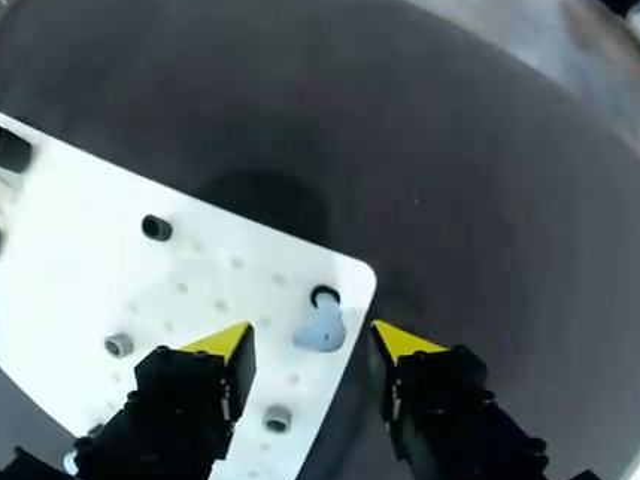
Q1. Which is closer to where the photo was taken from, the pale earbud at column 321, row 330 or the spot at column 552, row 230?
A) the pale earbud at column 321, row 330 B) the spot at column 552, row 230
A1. A

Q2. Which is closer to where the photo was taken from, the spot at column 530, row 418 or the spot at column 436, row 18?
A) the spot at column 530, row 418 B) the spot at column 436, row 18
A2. A

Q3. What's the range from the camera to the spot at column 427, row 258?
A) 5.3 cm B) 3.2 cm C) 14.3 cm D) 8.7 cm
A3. C

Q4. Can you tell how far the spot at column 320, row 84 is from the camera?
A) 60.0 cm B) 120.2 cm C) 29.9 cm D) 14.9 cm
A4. D

